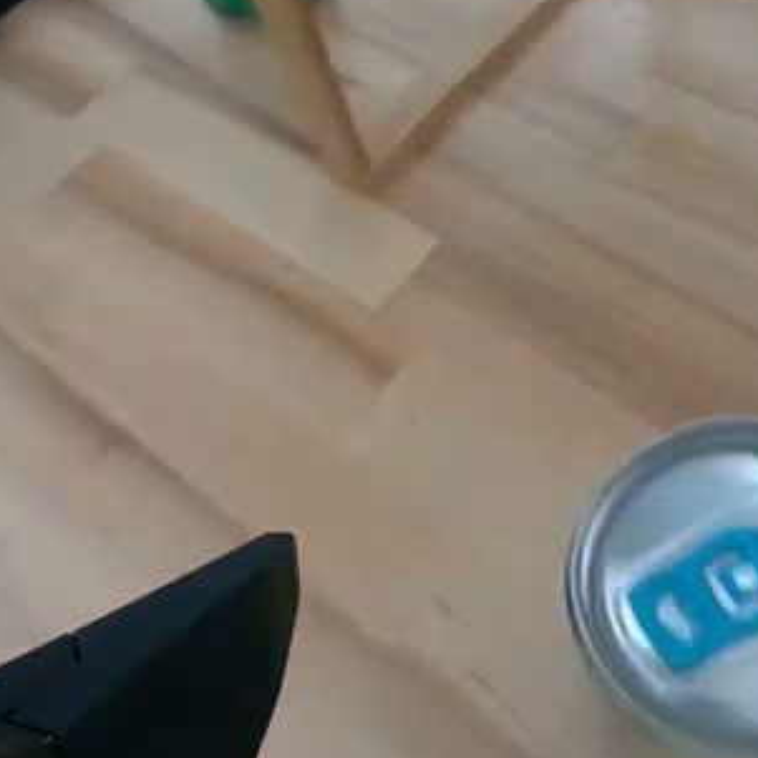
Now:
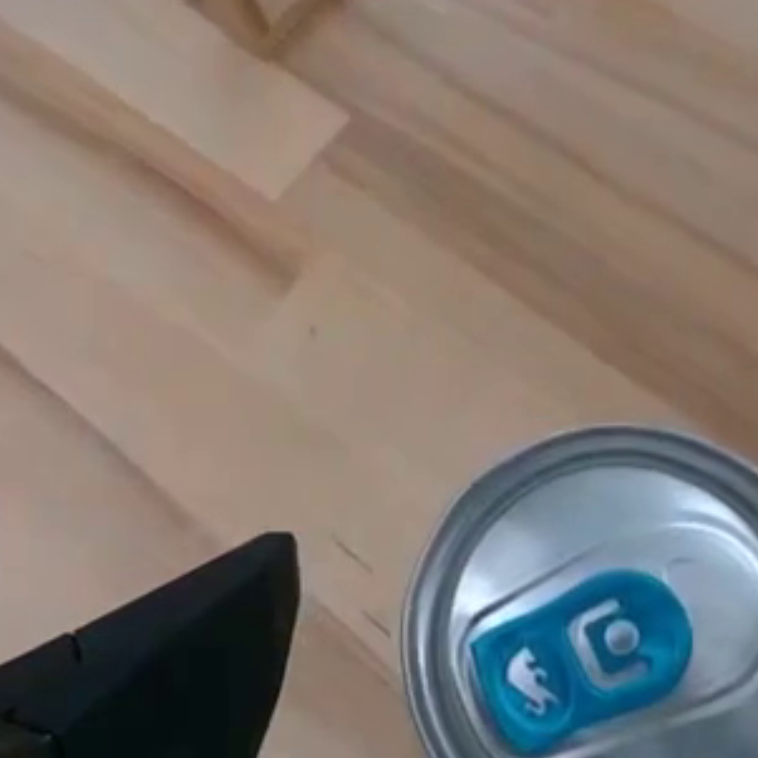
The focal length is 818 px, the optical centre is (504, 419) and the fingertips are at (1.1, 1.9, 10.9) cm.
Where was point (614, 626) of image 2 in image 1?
[739, 569]
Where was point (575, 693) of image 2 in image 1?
[712, 620]
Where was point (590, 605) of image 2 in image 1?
[720, 554]
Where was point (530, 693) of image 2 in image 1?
[675, 623]
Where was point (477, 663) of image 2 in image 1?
[629, 603]
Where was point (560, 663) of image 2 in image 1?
[698, 599]
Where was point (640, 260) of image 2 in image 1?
[699, 351]
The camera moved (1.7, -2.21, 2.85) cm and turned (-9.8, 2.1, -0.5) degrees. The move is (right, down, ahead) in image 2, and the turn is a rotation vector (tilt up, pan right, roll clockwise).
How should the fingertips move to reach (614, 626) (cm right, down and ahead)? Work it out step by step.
Match in image 1: (739, 569)
Lens distortion: small
Corrected for the turn = (739, 569) rotated by (9.8, -2.1, 0.5) degrees = (703, 429)
Parallax in y = 429 - 626 = -197 px
Pixels from centre = 429 - 419 = 10 px
Depth = (focal length × move down - pixels from centre × move ahead) / parallax = (818 × (-2.21) - 10 × 2.85) / (-197) = (-1807.78 - 28.5) / (-197) = -1836.28 / (-197) = 9.3 cm
Right of the camera = (x - centre x) × depth / focal length = (614 - 504) × 9.3 / 818 = 1.3 cm
Down from the camera = (y - centre y) × depth / focal length = (626 - 419) × 9.3 / 818 = 2.4 cm
Offset = (right, down, depth) - fingertips = (1.3, 2.4, 9.3) - (1.1, 1.9, 10.9) = (0.2, 0.5, -1.6) cm
Between the fingers? yes
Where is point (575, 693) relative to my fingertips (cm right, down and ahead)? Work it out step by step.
Match in image 1: (712, 620)
Lens distortion: small
Corrected for the turn = (712, 620) rotated by (9.8, -2.1, 0.5) degrees = (674, 477)
Parallax in y = 477 - 693 = -216 px
Pixels from centre = 477 - 419 = 58 px
Depth = (focal length × move down - pixels from centre × move ahead) / parallax = (818 × (-2.21) - 58 × 2.85) / (-216) = (-1807.78 - 165.3) / (-216) = -1973.08 / (-216) = 9.1 cm
Right of the camera = (x - centre x) × depth / focal length = (575 - 504) × 9.1 / 818 = 0.8 cm
Down from the camera = (y - centre y) × depth / focal length = (693 - 419) × 9.1 / 818 = 3.0 cm
Offset = (right, down, depth) - fingertips = (0.8, 3.0, 9.1) - (1.1, 1.9, 10.9) = (-0.3, 1.1, -1.8) cm
Between the fingers? yes
